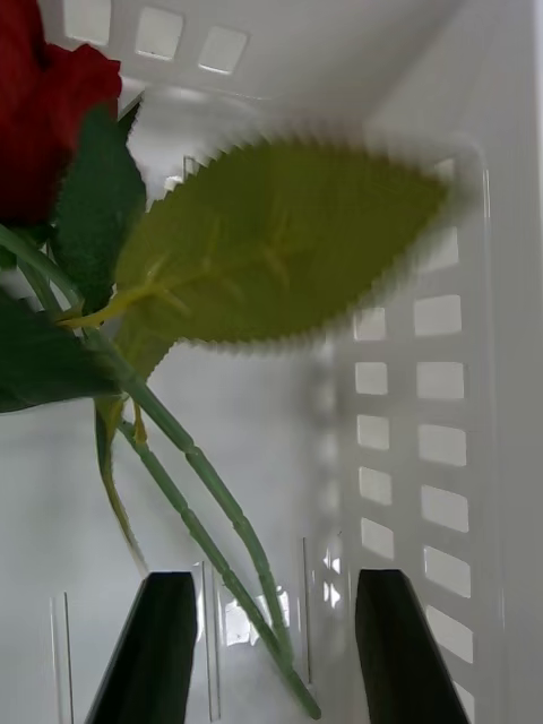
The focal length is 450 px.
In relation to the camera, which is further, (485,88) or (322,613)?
(322,613)

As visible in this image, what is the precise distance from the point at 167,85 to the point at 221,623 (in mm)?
237

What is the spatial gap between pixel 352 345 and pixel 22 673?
190 millimetres

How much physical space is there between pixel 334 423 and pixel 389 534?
57 millimetres

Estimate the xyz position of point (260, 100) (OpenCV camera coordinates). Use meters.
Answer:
(-0.002, -0.120, 0.201)

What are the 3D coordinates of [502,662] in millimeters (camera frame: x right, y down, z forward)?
(86, 109, 160)

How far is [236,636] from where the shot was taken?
0.200m

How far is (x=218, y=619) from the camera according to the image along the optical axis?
0.197 meters

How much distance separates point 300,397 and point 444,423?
0.070 meters

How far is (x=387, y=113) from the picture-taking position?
0.190m

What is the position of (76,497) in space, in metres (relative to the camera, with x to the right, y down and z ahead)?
(-0.074, 0.053, 0.174)

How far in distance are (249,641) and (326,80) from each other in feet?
0.827

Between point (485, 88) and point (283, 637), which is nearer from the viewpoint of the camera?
point (485, 88)

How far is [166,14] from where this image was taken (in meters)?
0.156

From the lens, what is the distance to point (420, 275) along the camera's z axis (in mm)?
177

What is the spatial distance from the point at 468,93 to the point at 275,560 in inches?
8.21

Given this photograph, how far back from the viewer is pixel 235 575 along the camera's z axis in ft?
0.663

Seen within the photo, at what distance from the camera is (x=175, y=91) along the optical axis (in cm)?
19.1

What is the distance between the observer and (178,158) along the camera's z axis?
0.197 metres

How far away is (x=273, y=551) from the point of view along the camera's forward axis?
0.693ft
